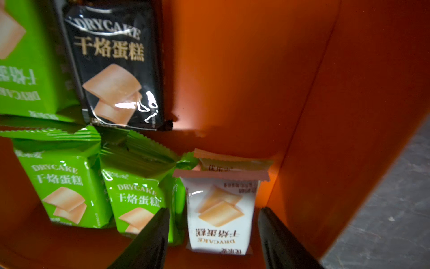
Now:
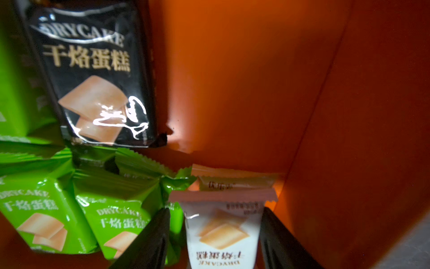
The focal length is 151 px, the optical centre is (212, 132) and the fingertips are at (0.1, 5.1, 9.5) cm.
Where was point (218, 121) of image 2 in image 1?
[219, 110]
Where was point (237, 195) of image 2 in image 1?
[233, 174]
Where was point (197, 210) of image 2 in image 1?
[197, 186]
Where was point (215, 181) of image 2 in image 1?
[214, 164]
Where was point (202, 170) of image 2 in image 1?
[203, 154]
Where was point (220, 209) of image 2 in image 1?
[218, 187]
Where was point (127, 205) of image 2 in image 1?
[145, 183]
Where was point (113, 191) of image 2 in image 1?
[134, 170]
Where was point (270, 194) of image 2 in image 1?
[262, 175]
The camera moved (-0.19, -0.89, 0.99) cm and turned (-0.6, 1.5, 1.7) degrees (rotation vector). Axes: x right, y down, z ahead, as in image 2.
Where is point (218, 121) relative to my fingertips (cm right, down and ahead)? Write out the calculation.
In image 1: (219, 110)
Lens distortion: small, but non-square pixels can throw off triangulation
Depth ≈ 9.3 cm
Right of the camera = (x − centre x) × depth / focal length = (218 − 212) × 9.3 / 151 = 0.4 cm
Down from the camera = (y − centre y) × depth / focal length = (121 − 132) × 9.3 / 151 = -0.7 cm
Offset = (right, down, depth) − fingertips = (0.4, -0.7, 9.3) − (0.1, 5.1, 9.5) = (0.3, -5.8, -0.2) cm
Is that point where the fingertips would close? no
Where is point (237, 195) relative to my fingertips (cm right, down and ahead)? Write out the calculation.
In image 1: (233, 174)
Lens distortion: small
Without the rotation = (233, 174) rotated by (0.6, -1.5, -1.7) degrees = (230, 172)
Disparity in y = 172 − 195 = -23 px
Pixels from centre = 172 − 132 = 40 px
Depth = (focal length × move down − pixels from centre × move ahead) / disparity = (151 × (-0.89) − 40 × 0.99) / (-23) = (-134.39 − 39.6) / (-23) = -173.99 / (-23) = 7.6 cm
Right of the camera ≈ 1.3 cm
Down from the camera ≈ 3.0 cm
Offset = (right, down, depth) − fingertips = (1.3, 3.0, 7.6) − (0.1, 5.1, 9.5) = (1.2, -2.1, -1.9) cm
Is that point where the fingertips would close? no
